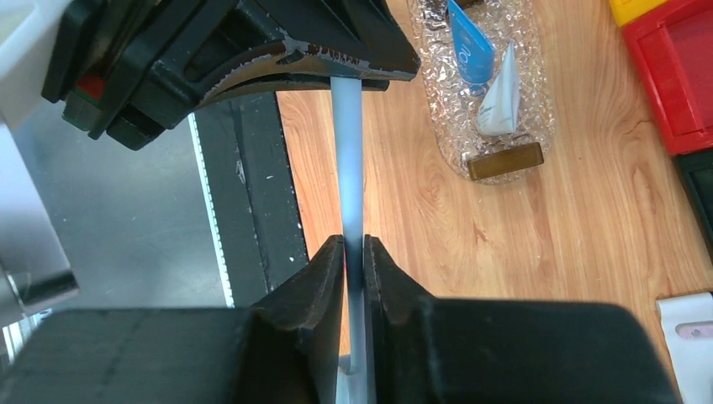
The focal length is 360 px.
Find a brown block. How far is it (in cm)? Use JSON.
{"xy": [504, 161], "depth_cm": 29.9}
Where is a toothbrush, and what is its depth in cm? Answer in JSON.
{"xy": [349, 161], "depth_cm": 14.1}
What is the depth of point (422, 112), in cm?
39.6
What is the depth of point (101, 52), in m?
0.082
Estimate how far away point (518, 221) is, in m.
0.378
